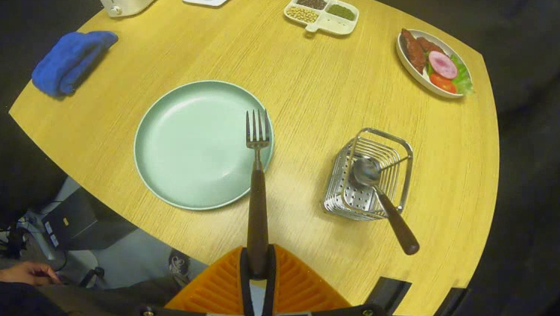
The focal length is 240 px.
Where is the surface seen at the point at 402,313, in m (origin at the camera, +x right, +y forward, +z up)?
(0.193, 0.259, -0.264)

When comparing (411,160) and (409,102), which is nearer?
(411,160)

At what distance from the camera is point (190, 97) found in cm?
34.9

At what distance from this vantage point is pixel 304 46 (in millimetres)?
422

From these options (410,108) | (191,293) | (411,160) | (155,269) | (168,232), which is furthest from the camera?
(155,269)

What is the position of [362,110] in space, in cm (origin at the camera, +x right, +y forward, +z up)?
(13.6, 37.5, 8.7)

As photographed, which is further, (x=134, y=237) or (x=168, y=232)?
(x=134, y=237)

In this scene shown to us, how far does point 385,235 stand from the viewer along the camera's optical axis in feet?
1.00

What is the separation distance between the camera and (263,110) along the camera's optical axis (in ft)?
1.09

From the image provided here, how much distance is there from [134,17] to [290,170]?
59.5 cm

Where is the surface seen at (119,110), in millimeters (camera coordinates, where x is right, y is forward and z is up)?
(-275, 350, 95)

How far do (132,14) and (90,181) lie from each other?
1.620ft

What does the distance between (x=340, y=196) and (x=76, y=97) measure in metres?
0.52

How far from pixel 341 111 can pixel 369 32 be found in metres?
0.28

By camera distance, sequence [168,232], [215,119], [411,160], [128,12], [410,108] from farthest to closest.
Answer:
[128,12]
[410,108]
[215,119]
[168,232]
[411,160]

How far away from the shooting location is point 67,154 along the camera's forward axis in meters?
0.31

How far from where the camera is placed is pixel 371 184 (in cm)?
30.1

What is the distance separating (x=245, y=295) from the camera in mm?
88

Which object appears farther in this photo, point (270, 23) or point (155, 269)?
point (155, 269)

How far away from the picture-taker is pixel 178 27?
0.43 meters

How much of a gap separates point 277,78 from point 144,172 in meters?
0.27

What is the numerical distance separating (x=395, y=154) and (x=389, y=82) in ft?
0.69

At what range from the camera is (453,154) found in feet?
1.16
